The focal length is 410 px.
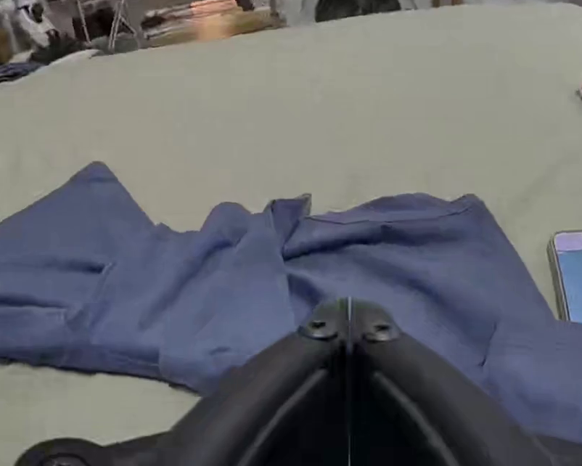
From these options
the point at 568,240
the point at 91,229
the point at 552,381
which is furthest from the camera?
the point at 91,229

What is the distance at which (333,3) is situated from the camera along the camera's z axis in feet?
4.773

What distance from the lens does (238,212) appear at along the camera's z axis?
0.371 m

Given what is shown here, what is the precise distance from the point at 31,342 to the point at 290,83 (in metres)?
0.538

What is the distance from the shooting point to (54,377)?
10.97 inches

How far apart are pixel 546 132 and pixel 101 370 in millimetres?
482

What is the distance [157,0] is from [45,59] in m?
2.513

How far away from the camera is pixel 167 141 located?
0.552 m

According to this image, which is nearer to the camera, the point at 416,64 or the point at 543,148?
the point at 543,148

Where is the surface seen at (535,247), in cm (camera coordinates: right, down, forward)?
(18.3, 1.9, 27.8)

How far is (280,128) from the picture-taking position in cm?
52.6

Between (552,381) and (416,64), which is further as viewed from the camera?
(416,64)

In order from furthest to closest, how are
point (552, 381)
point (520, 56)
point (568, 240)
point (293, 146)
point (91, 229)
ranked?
1. point (520, 56)
2. point (293, 146)
3. point (91, 229)
4. point (568, 240)
5. point (552, 381)

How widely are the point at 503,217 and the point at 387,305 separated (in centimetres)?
13.5

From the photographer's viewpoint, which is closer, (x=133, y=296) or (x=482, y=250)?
(x=482, y=250)

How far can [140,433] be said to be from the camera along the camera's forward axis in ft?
0.779

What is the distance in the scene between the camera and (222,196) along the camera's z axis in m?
0.425

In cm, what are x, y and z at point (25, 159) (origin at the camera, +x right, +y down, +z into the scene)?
(-44.2, -9.2, 59.4)

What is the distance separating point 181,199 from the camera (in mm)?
433

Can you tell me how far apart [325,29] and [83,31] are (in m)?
5.398

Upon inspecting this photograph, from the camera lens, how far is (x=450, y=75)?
56.0cm

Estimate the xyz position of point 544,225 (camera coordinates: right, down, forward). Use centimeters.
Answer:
(20.1, 0.3, 29.1)

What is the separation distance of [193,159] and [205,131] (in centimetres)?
7.4
